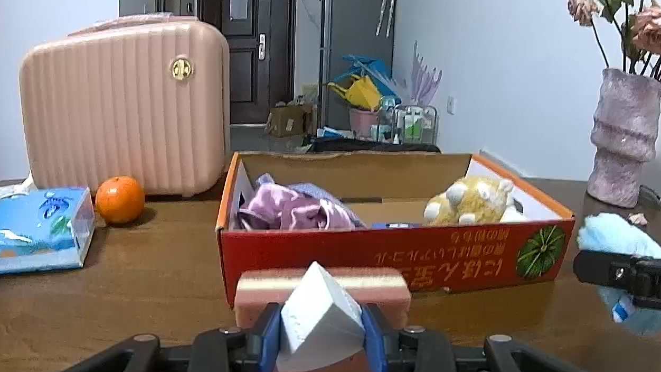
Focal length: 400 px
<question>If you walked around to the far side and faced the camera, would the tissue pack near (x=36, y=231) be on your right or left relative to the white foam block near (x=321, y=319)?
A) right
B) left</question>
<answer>A</answer>
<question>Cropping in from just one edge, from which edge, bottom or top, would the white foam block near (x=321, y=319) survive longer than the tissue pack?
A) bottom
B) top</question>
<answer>B</answer>
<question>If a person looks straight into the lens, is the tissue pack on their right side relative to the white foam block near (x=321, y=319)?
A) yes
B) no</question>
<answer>A</answer>
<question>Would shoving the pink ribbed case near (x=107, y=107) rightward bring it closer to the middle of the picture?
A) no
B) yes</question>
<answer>B</answer>
